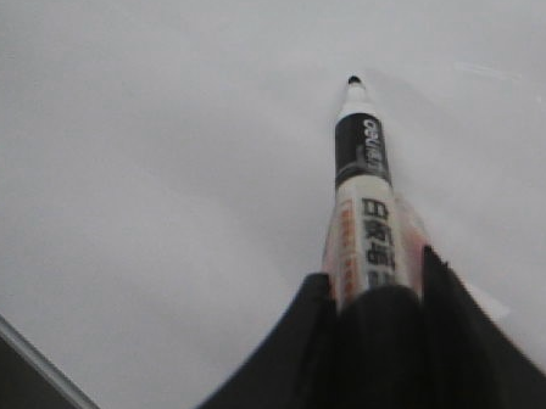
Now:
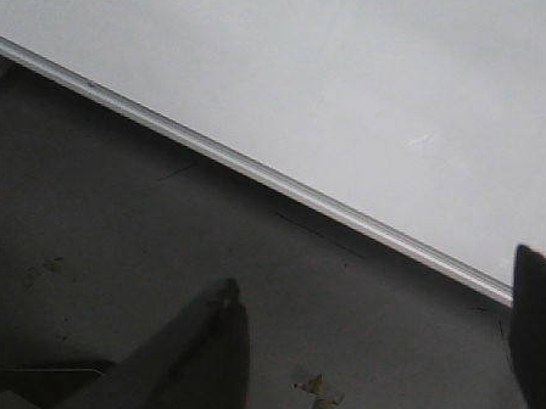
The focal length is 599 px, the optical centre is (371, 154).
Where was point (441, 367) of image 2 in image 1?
out of view
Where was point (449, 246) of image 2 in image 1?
out of view
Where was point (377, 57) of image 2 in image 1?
out of view
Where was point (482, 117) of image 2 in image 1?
out of view
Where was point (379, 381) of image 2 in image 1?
out of view
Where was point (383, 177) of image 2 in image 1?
out of view
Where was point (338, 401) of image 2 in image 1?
out of view
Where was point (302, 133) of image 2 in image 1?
out of view
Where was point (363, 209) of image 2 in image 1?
out of view
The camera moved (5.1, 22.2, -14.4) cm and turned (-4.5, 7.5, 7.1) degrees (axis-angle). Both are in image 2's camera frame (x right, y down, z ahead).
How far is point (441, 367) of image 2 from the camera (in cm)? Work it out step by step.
In image 1: out of view, so can't triangulate
Depth ≈ 112.3 cm
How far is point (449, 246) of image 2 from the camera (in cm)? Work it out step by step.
In image 1: out of view, so can't triangulate
Depth ≈ 47.0 cm
